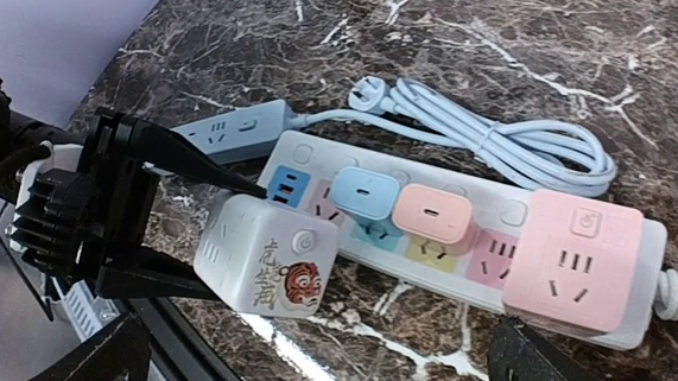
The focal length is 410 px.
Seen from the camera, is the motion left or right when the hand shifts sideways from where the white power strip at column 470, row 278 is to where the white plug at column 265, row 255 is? Left.
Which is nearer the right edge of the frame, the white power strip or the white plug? The white power strip.
